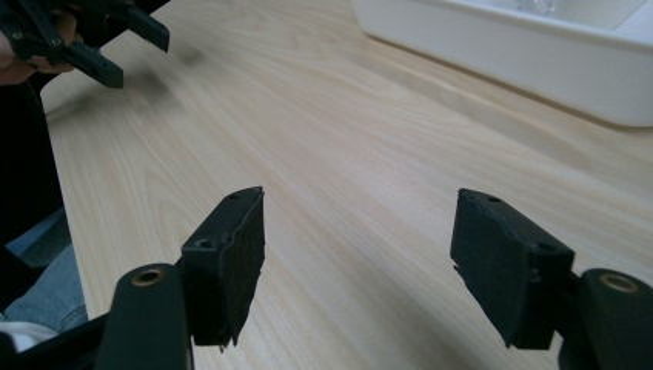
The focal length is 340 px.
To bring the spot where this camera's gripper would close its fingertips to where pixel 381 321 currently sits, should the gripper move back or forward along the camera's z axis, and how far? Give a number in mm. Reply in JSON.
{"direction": "forward", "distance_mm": 31}

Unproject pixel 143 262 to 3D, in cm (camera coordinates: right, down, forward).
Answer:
(-11.5, 4.9, 21.0)

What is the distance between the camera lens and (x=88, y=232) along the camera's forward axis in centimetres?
24.7

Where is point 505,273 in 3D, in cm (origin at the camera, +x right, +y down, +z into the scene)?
(4.0, 2.0, 7.3)

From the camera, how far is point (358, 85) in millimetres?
241

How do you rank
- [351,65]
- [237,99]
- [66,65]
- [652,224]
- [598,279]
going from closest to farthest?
1. [598,279]
2. [652,224]
3. [351,65]
4. [237,99]
5. [66,65]

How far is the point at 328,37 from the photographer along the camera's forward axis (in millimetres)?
293

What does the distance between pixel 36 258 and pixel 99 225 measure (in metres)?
1.438

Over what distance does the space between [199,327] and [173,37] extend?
451 millimetres

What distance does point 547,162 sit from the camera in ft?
0.524

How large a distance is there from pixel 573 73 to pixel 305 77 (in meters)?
0.180

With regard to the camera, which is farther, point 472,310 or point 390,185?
point 390,185

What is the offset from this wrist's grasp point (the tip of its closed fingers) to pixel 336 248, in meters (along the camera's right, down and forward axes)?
(-0.003, 0.026, 0.058)

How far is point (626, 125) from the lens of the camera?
0.156 meters

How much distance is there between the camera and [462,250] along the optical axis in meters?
0.092

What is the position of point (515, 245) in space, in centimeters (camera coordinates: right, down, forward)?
(4.0, 1.3, 7.0)

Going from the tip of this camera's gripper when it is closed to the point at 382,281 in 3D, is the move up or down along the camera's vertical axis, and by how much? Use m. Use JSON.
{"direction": "down", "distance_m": 0.038}

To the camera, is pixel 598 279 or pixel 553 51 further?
pixel 553 51

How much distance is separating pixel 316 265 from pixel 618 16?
230 millimetres

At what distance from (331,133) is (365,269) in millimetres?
98

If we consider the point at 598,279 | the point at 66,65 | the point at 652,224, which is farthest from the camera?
the point at 66,65

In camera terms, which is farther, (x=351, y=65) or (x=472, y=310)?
(x=351, y=65)

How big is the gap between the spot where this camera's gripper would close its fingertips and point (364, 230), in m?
0.063

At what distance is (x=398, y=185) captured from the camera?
0.593 feet

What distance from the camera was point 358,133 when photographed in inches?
8.39

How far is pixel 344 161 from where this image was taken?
0.668ft

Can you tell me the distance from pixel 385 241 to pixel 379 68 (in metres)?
0.139
